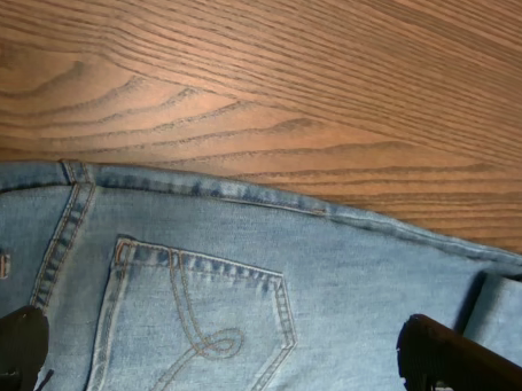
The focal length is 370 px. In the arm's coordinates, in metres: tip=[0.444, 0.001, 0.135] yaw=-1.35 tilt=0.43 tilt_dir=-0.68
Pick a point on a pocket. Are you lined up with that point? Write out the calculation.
Pocket: at (195, 339)
Where the gripper would land: (145, 208)
Error right in the image ≈ 0.029 m
Error up in the image ≈ -0.091 m
Image right, in the arm's axes = (cos(yaw), sin(yaw)) = (cos(-1.35), sin(-1.35)) = (0.219, -0.976)
Image up, in the arm's axes = (-sin(yaw), cos(yaw)) = (0.976, 0.219)
Move = error right · image right + error up · image up = 0.029 · (0.219, -0.976) + (-0.091) · (0.976, 0.219) = (-0.082, -0.048) m
Target = tip + move = (0.444, 0.001) + (-0.082, -0.048) = (0.362, -0.047) m
Distance to move = √((-0.082)² + (-0.048)²) = 0.095 m
Lined up (within 0.02 m)? 0.095 ≥ 0.02, so no
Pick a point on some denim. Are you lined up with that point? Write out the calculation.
Denim: at (223, 290)
Where the gripper would land: (145, 208)
Error right in the image ≈ 0.049 m
Error up in the image ≈ -0.059 m
Image right, in the arm's axes = (cos(yaw), sin(yaw)) = (cos(-1.35), sin(-1.35)) = (0.219, -0.976)
Image up, in the arm's axes = (-sin(yaw), cos(yaw)) = (0.976, 0.219)
Move = error right · image right + error up · image up = 0.049 · (0.219, -0.976) + (-0.059) · (0.976, 0.219) = (-0.047, -0.061) m
Target = tip + move = (0.444, 0.001) + (-0.047, -0.061) = (0.397, -0.060) m
Distance to move = √((-0.047)² + (-0.061)²) = 0.077 m
Lined up (within 0.02 m)? 0.077 ≥ 0.02, so no
